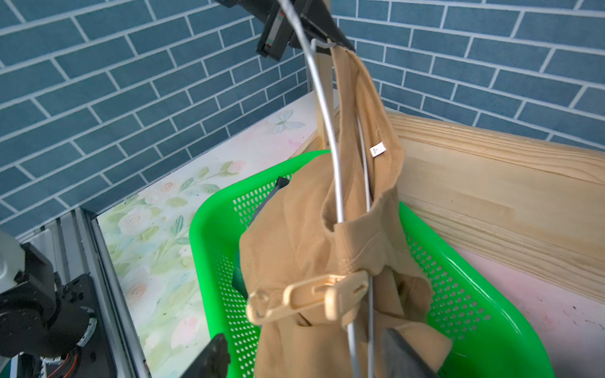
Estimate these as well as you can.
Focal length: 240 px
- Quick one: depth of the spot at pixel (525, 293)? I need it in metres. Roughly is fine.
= 0.31
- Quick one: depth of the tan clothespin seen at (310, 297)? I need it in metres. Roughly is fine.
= 0.12
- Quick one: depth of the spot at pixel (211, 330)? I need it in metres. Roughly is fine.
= 0.23
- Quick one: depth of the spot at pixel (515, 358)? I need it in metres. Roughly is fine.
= 0.20
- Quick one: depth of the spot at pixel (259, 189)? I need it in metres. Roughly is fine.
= 0.38
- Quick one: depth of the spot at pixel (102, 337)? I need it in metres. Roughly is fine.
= 0.33
